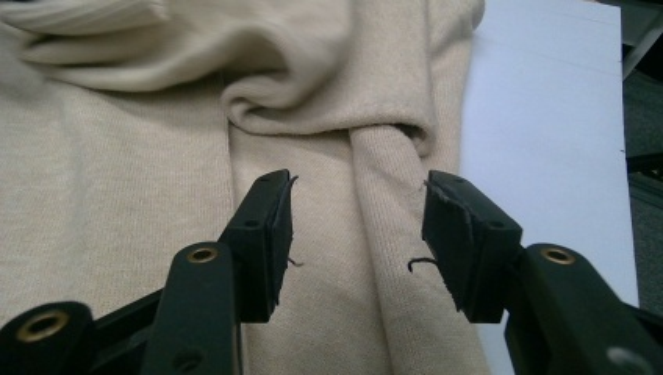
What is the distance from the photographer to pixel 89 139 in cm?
16.3

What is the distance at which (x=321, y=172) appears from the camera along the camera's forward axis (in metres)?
0.168

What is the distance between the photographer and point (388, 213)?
14.3cm

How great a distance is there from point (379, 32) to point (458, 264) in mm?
167

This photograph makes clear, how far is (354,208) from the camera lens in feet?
0.507

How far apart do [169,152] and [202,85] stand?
55mm

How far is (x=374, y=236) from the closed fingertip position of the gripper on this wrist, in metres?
0.031

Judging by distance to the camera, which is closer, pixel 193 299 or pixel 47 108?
pixel 193 299

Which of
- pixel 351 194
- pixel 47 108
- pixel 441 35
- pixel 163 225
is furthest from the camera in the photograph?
pixel 441 35

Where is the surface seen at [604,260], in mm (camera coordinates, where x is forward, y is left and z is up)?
(151, -123, -33)

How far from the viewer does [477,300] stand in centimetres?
7.6

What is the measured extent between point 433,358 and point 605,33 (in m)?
0.355

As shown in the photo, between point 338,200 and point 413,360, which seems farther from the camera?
point 338,200

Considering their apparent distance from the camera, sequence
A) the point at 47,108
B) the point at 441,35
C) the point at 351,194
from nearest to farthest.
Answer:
the point at 351,194
the point at 47,108
the point at 441,35

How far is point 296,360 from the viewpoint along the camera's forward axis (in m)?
0.110

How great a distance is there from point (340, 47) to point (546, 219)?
135mm

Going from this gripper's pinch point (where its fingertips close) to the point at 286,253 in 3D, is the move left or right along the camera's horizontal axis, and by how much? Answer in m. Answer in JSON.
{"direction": "left", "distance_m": 0.021}

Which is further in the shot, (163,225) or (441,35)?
(441,35)

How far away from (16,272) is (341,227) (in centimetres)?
12.2

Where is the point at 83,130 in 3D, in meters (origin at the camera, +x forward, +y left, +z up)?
(0.167, 0.123, 0.028)

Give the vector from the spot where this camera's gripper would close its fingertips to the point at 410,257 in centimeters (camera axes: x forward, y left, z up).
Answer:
(1.7, -2.1, -2.0)

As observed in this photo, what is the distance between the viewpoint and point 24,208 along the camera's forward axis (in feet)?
0.466

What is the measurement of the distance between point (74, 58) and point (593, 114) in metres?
0.323

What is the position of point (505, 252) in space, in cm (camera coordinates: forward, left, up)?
(7.2, -3.7, -1.4)

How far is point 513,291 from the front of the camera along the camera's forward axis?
0.233 ft

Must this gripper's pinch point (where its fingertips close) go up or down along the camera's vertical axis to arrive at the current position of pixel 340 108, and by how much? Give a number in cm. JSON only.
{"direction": "up", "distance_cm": 4.8}

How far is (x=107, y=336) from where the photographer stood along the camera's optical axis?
0.198 feet
